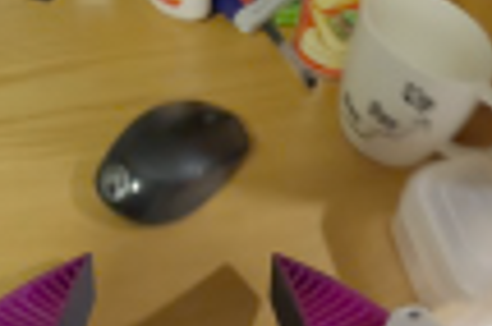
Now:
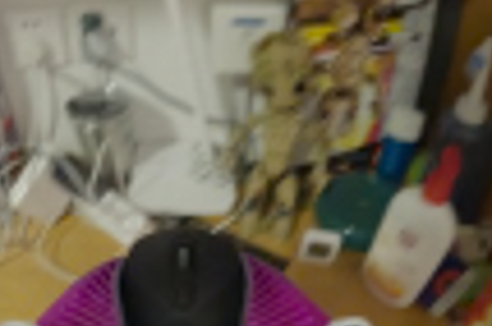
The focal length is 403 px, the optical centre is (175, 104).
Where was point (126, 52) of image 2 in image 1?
out of view
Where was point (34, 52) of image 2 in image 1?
out of view
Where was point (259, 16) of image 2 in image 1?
out of view
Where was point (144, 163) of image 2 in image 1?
out of view
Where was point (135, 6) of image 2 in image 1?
out of view
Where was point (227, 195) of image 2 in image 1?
out of view
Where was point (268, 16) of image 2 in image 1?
out of view
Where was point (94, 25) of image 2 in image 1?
out of view
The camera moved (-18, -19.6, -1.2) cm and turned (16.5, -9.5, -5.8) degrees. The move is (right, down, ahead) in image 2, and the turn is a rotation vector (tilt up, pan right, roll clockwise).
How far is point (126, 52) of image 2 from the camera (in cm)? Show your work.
In image 1: out of view, so can't triangulate
Depth ≈ 55.0 cm
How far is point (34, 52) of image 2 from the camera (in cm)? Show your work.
In image 1: out of view, so can't triangulate
Depth ≈ 53.9 cm
